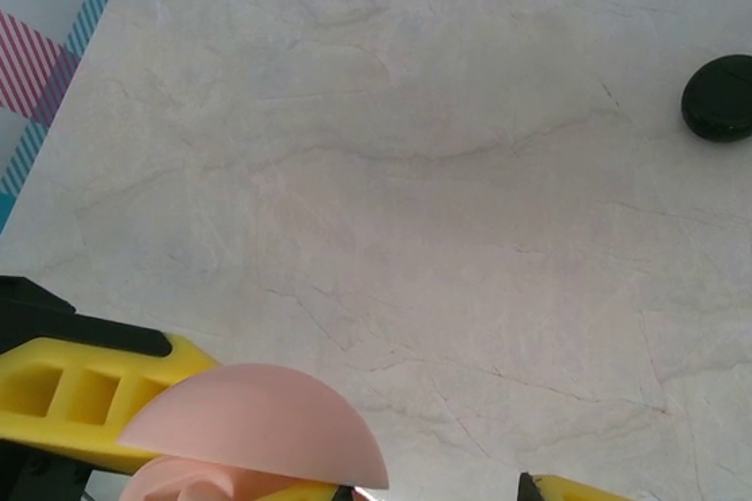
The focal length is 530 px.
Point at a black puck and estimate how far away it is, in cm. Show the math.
Pixel: (731, 99)
Edges: (731, 56), (731, 141)
Apparent span = 141 − 56 = 85 px
Actual span ≈ 4.8 cm
Depth = focal length × actual span ÷ apparent span = 530 × 4.8 ÷ 85 = 29.9 cm
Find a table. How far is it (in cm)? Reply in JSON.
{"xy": [473, 180], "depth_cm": 36.2}
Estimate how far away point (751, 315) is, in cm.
29.0
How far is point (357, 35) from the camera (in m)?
0.417
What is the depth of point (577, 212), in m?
0.333
